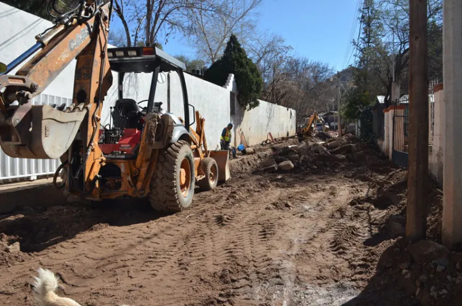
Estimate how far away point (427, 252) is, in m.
3.596
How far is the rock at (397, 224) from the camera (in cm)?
507.8
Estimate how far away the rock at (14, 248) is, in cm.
456.2
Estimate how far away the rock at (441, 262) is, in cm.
340.8
